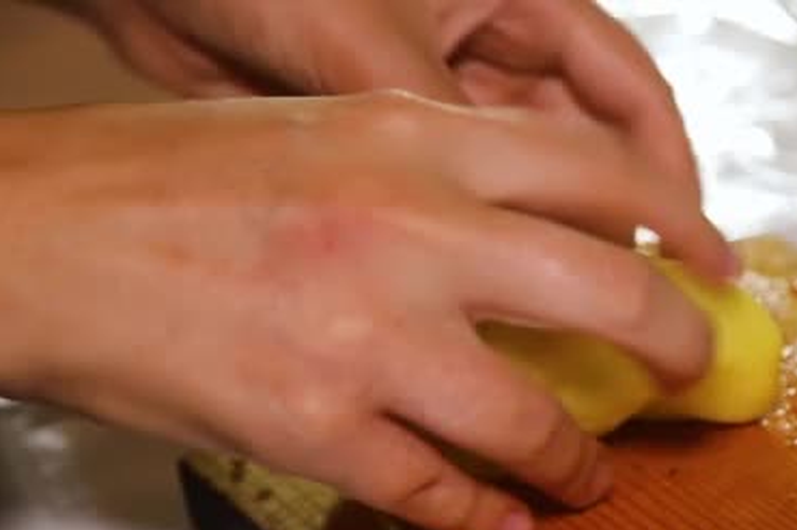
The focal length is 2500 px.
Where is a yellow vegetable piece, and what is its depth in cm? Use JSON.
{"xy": [634, 388], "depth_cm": 63.6}
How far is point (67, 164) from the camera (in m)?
0.56
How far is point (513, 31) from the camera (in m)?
0.71
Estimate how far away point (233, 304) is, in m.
0.55
